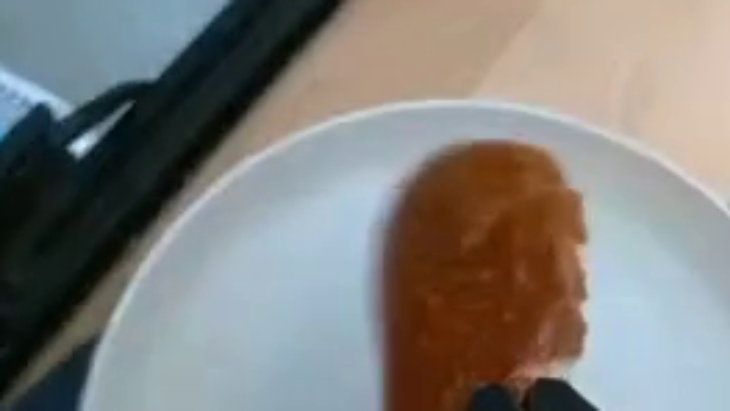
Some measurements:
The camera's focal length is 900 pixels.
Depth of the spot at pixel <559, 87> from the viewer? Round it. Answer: Approximately 28 cm
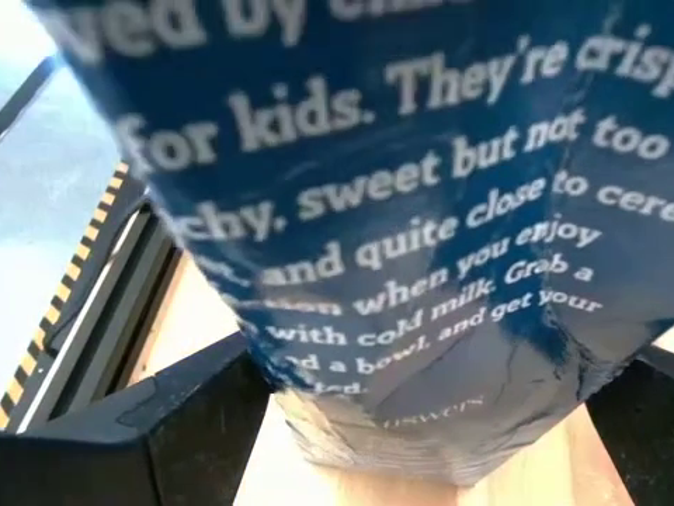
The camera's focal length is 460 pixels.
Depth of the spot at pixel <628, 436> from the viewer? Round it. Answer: Approximately 8 cm
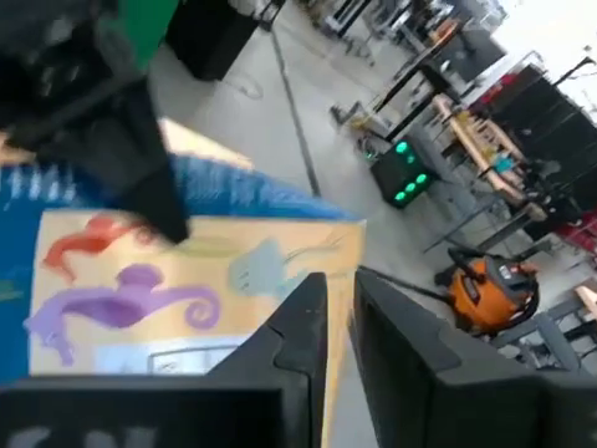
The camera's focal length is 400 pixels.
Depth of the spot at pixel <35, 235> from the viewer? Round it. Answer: Approximately 17 cm
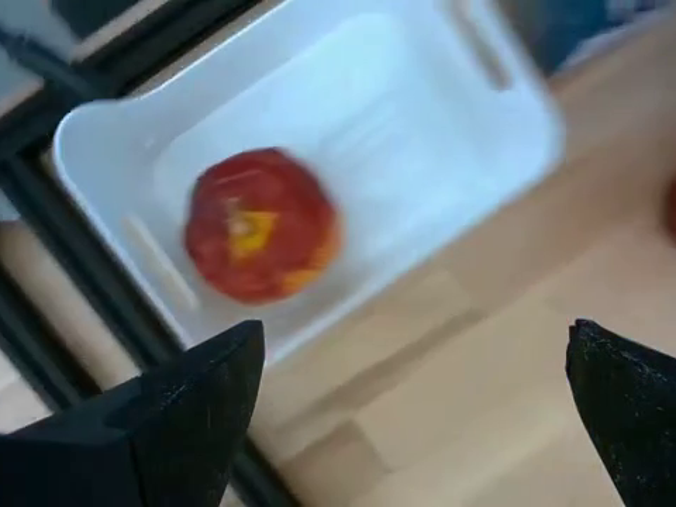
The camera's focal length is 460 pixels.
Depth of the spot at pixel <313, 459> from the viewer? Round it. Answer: Approximately 29 cm
